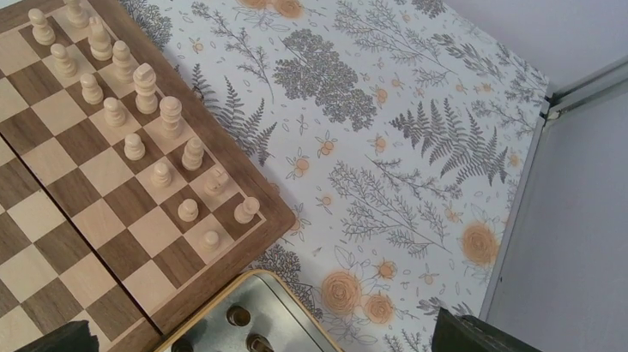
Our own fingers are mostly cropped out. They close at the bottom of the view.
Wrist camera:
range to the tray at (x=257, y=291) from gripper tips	22.8 centimeters.
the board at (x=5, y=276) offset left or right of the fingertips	Left 18.9 centimeters.
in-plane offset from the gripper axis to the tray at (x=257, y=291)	Left 1.4 centimeters, then down 13.0 centimeters.
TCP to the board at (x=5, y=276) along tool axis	13.5 centimeters.
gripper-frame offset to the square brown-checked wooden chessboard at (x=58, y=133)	Left 17.0 centimeters, then up 0.2 centimeters, then forward 20.9 centimeters.
